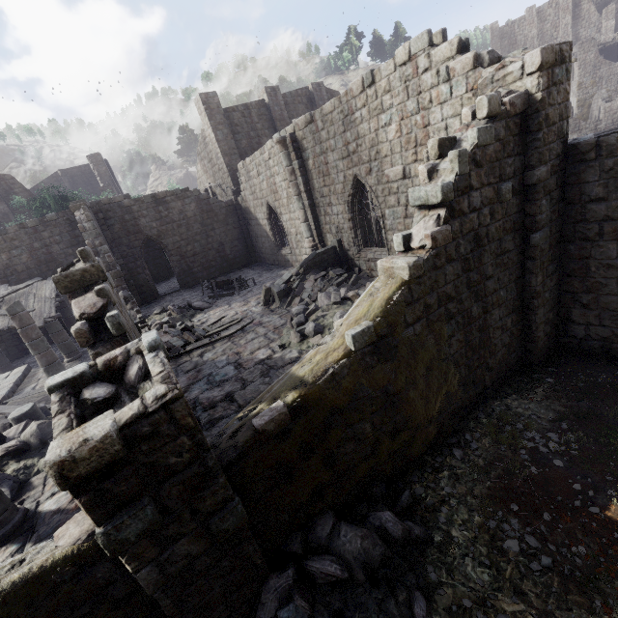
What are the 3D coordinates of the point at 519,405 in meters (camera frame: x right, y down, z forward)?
(5.27, 2.40, 7.72)

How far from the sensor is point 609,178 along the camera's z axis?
6980 millimetres

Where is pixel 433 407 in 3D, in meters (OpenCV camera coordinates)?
(2.72, 2.15, 6.77)

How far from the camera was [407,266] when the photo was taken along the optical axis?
574cm

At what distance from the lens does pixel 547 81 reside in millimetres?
6336

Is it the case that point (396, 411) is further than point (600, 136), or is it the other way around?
point (600, 136)

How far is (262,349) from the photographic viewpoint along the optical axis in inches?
385

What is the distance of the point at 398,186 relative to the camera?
10422 millimetres

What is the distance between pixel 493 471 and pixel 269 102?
2599cm

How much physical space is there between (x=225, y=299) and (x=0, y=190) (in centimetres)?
3370

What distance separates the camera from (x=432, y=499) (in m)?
6.10

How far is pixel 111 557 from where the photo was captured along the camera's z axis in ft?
11.3

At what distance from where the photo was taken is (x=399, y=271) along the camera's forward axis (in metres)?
5.94

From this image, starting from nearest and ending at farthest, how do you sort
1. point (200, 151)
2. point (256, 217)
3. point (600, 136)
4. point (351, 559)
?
1. point (351, 559)
2. point (600, 136)
3. point (256, 217)
4. point (200, 151)

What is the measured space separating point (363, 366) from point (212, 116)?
22.4 metres

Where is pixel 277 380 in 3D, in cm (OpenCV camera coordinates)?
(-54, 124, 533)

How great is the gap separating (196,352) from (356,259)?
7796mm

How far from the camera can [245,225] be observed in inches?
925

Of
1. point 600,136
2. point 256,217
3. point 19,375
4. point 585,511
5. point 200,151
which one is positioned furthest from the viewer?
point 200,151

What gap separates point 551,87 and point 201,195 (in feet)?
66.5

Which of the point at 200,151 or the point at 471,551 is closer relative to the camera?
the point at 471,551

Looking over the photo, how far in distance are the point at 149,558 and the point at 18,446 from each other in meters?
6.26

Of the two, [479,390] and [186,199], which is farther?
[186,199]
